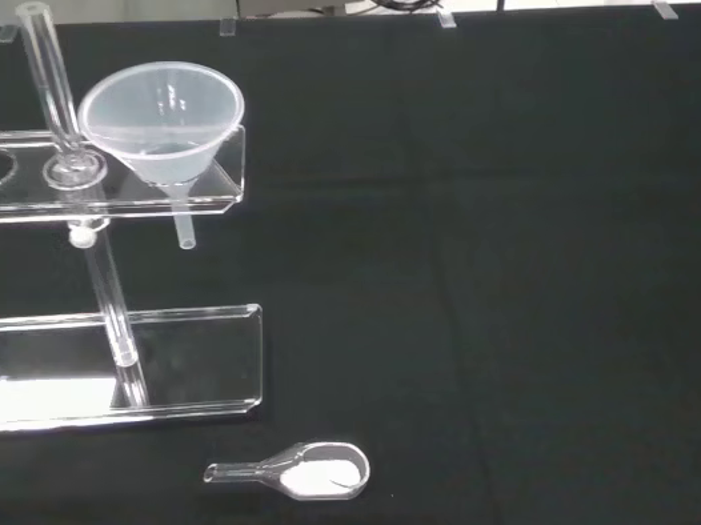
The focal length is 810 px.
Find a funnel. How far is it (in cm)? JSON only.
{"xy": [163, 116], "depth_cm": 49.1}
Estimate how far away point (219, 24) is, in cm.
100.5
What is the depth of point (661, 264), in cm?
70.1
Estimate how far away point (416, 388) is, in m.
0.597
